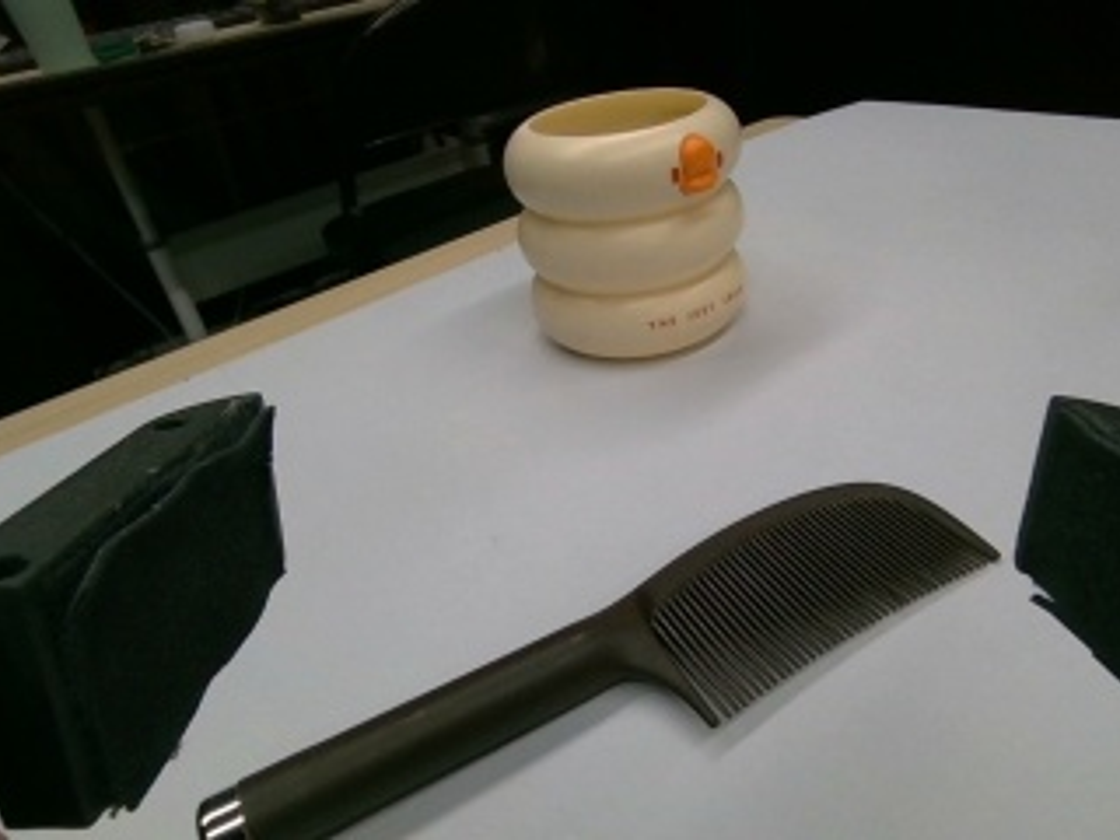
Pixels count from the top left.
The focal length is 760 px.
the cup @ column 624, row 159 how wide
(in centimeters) 9.7 cm
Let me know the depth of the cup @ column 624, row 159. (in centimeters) 29.2 cm
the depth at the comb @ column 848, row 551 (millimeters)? 224 mm
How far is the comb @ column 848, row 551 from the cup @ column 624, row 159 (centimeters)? 16.7 cm
